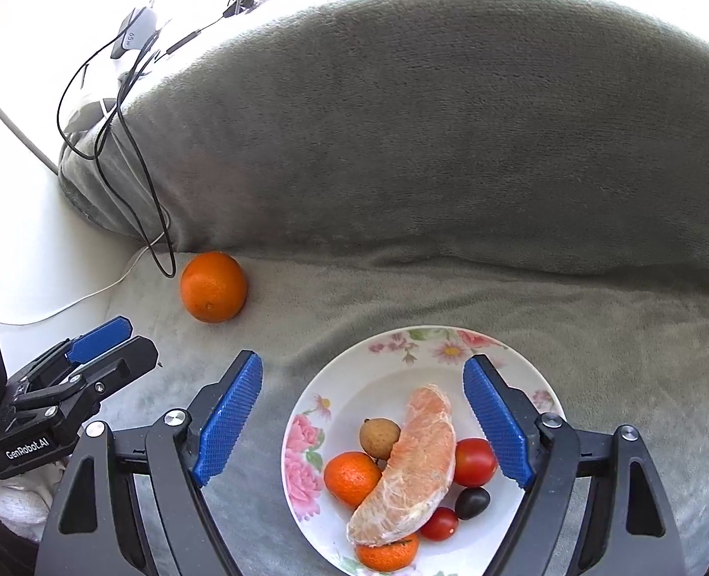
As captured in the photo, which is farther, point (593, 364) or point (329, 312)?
point (329, 312)

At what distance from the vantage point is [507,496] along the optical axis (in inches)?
5.43

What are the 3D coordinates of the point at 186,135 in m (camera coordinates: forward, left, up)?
(0.168, 0.117, 0.104)

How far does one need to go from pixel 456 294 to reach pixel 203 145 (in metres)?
0.211

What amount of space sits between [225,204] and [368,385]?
0.194m

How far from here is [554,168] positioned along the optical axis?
0.126 meters

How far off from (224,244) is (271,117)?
0.214 m

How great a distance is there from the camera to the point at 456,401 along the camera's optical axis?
7.18 inches

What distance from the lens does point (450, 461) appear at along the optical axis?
13.3cm

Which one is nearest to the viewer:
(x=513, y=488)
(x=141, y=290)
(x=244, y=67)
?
(x=244, y=67)

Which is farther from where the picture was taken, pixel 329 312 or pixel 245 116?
pixel 329 312

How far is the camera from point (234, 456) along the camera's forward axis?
0.713ft

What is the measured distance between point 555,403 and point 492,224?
12.1 cm

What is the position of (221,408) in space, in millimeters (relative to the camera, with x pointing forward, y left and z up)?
(78, 39, -36)

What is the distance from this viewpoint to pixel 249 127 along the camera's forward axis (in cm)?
15.6

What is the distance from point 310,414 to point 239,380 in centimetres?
11.0

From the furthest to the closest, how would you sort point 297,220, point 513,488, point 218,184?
point 297,220 > point 218,184 > point 513,488

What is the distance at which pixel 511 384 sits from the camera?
6.22 inches

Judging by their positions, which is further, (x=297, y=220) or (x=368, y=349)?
(x=297, y=220)

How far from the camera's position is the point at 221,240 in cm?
32.6

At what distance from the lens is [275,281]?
27.6 cm

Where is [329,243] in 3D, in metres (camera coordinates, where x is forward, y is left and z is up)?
(0.275, 0.023, 0.040)
